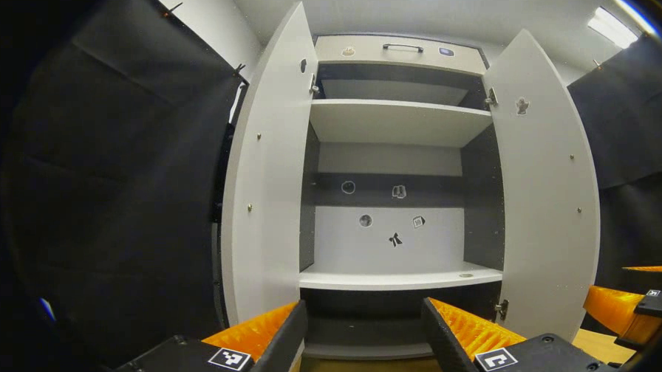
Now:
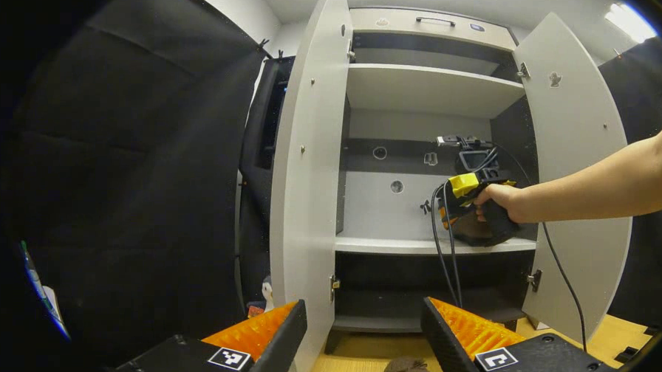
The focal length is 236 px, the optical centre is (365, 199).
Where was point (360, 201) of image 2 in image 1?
[329, 236]
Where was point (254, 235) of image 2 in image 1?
hidden
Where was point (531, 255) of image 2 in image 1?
[498, 286]
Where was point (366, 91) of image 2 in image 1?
[332, 124]
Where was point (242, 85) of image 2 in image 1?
[218, 113]
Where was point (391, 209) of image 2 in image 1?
[359, 243]
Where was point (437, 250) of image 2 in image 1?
[402, 285]
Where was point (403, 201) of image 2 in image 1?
[371, 234]
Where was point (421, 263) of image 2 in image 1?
[387, 298]
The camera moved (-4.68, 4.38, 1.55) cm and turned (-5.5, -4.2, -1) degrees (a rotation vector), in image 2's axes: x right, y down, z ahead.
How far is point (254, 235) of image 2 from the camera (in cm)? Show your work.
Match in image 1: hidden, so can't triangulate
Estimated depth ≈ 93.3 cm
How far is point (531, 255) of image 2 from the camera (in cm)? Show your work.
Match in image 1: (498, 286)
Lens distortion: too large to triangulate
Estimated depth ≈ 44.1 cm
